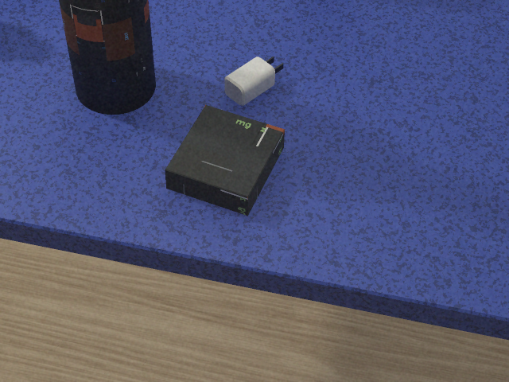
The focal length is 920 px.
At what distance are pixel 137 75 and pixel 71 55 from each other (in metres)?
0.06

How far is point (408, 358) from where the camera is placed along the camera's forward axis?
1549 mm

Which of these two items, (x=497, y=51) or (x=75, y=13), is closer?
(x=75, y=13)

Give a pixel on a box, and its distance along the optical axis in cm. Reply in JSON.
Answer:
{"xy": [225, 159], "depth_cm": 78.4}

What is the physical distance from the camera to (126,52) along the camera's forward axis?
31.46 inches

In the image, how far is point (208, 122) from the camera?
2.664 ft

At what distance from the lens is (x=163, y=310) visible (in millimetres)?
1599

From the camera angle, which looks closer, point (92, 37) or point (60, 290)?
point (92, 37)

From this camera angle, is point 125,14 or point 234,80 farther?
point 234,80

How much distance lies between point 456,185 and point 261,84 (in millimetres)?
201

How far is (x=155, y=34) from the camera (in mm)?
923

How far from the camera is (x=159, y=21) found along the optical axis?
36.82 inches

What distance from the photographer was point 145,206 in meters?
0.78

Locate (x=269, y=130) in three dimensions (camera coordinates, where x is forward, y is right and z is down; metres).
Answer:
(0.806, 0.013, -0.053)

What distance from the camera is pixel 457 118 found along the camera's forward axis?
2.809 feet

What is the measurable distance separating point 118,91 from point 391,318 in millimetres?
903

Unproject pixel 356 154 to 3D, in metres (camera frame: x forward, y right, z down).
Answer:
(0.826, 0.092, -0.032)

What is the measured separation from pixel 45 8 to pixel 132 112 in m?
0.18
